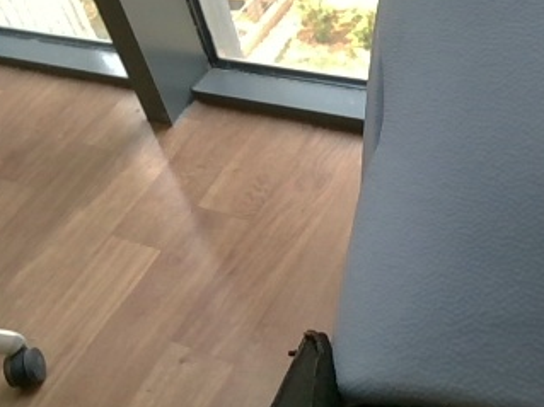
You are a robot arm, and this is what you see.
Measure how far point (x=469, y=268) and point (x=207, y=257) are from each other. Answer in metres. Digits only.
Answer: 0.998
Please estimate how far point (x=9, y=121) lies from point (x=210, y=281). Answer in metres. Digits only.
Answer: 0.728
Is point (x=149, y=276) farther from the camera than point (x=239, y=40), or is it the other way around?
Answer: point (x=239, y=40)
What distance separates point (x=210, y=281) from the camera? Answer in metres. Digits only.
Answer: 1.026
How much farther into the scene does point (x=9, y=121) lie than point (x=207, y=257)? Answer in metres. Digits only.
Answer: 0.422
Depth estimate for point (x=469, y=268), please. Answer in metres. Digits only.
Answer: 0.075
What depth does the camera see point (x=381, y=404) at? Answer in metres. Digits only.
Answer: 0.074
